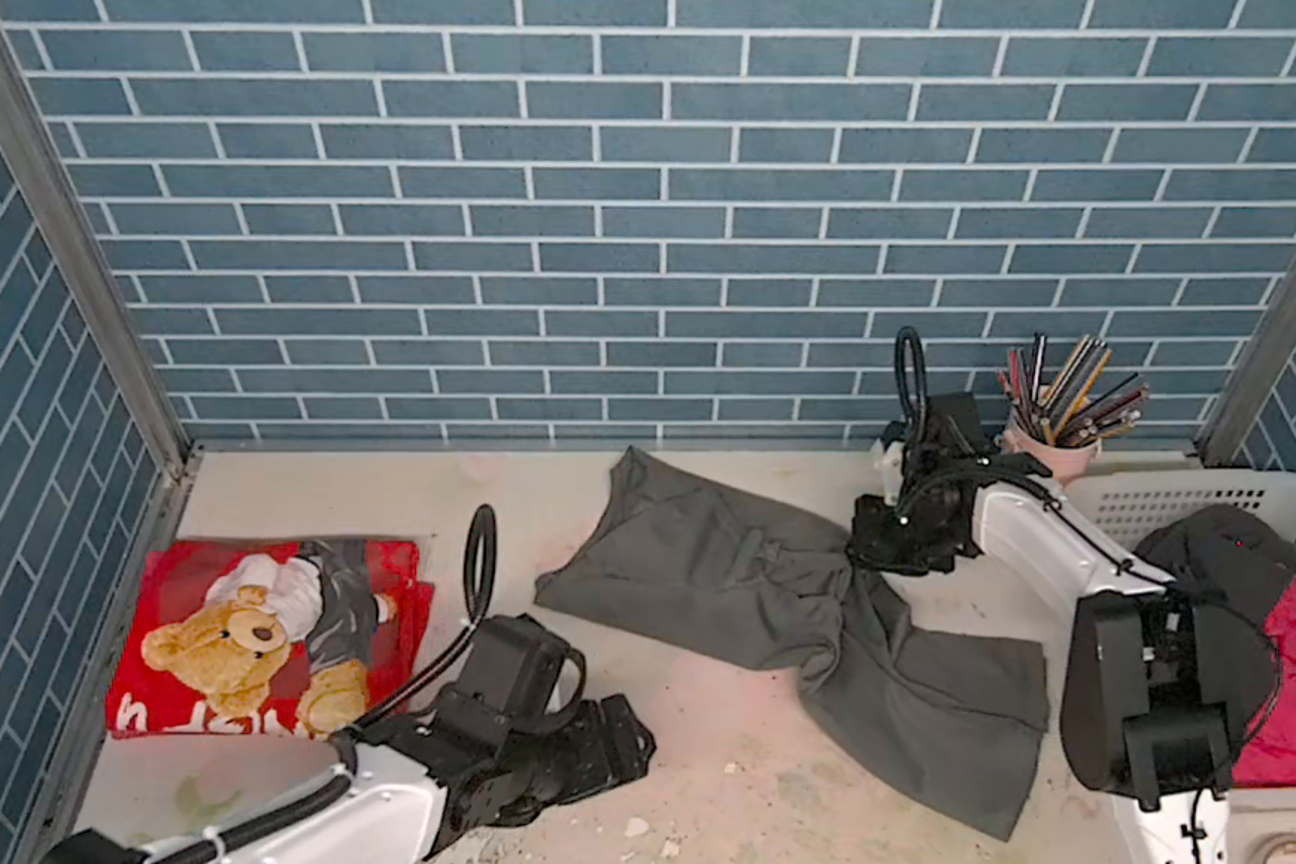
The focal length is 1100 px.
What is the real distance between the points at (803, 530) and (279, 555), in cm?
52.8
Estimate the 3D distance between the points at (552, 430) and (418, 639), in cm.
32.0
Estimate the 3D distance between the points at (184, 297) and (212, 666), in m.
0.397
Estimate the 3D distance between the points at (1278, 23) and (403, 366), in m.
0.873
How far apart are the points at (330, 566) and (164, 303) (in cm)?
33.1
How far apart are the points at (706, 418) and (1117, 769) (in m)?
0.677
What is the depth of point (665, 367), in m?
1.197
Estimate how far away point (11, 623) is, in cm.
96.9
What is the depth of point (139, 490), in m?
1.213
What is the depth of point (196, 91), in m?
0.949
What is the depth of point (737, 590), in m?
1.081
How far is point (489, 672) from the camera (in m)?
0.706
